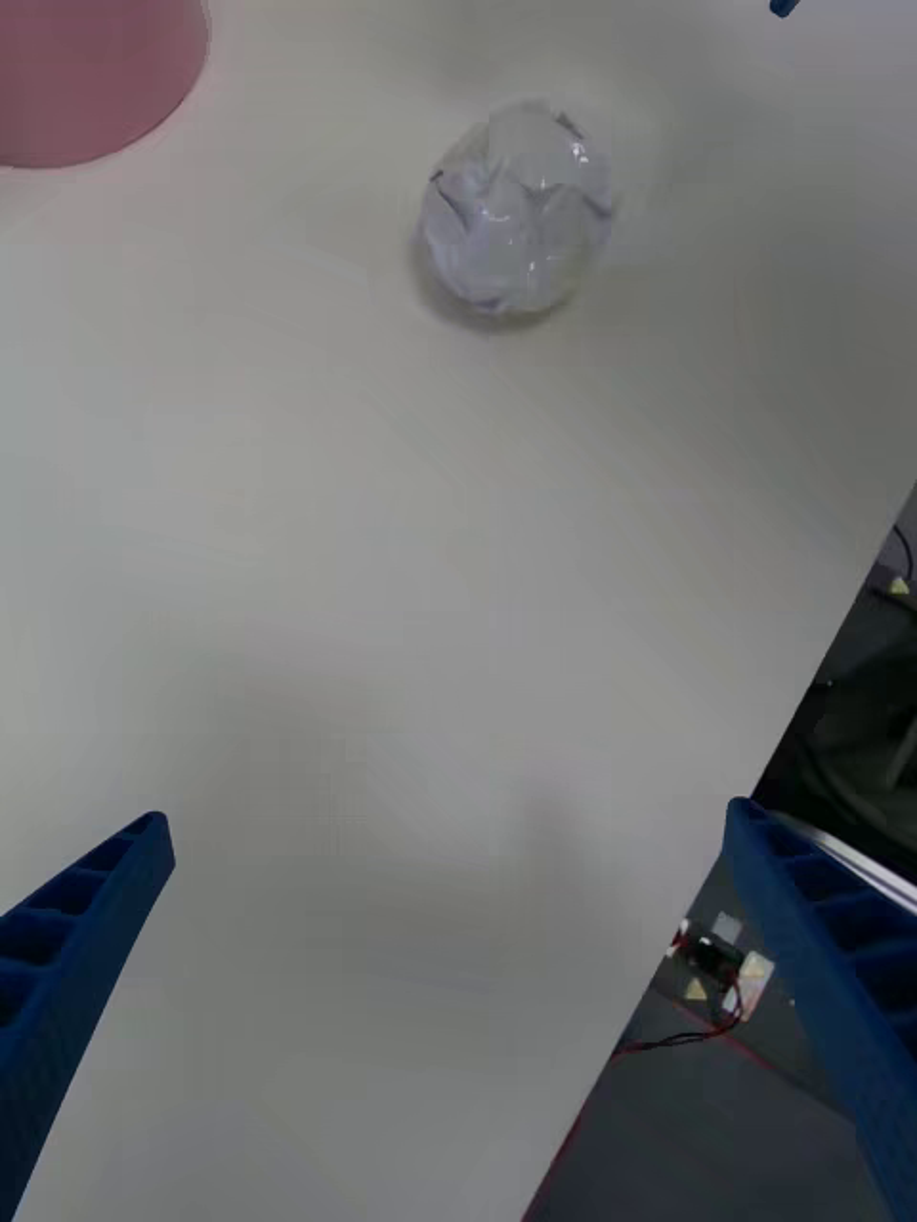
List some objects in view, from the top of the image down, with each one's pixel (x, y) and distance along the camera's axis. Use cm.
pink cup: [81, 81], 33.0 cm
crumpled white paper ball: [514, 216], 27.7 cm

